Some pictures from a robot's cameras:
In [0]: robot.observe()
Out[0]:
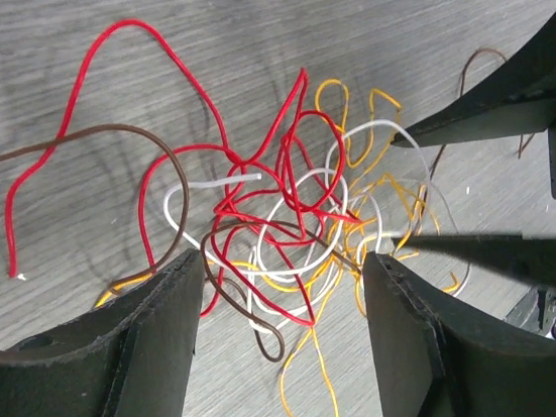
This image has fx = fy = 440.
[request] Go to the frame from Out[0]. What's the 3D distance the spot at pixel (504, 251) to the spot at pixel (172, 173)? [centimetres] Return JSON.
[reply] {"estimate_cm": 14.2}
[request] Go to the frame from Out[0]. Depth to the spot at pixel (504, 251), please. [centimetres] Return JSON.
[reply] {"estimate_cm": 17.6}
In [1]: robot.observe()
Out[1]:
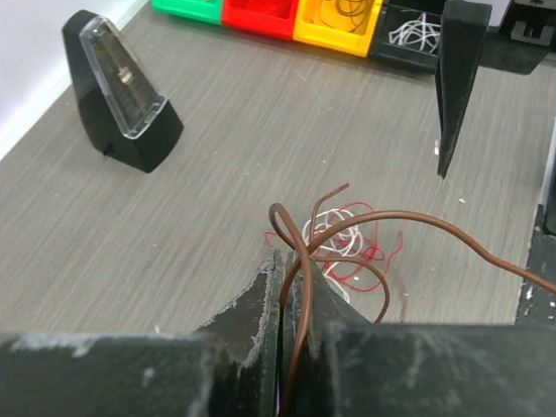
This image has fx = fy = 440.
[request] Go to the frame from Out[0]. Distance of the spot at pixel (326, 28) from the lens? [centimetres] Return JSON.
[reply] {"estimate_cm": 21.3}
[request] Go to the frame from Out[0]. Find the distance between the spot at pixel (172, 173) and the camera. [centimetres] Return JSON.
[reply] {"estimate_cm": 18.4}
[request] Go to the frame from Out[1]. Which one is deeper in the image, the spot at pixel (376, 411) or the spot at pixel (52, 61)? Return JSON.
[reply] {"estimate": "spot at pixel (52, 61)"}
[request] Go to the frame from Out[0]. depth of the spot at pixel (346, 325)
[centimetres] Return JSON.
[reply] {"estimate_cm": 28.8}
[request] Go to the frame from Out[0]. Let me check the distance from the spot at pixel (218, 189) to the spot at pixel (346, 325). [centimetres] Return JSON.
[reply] {"estimate_cm": 14.3}
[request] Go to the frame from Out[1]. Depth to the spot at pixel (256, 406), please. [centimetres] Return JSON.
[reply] {"estimate_cm": 5.3}
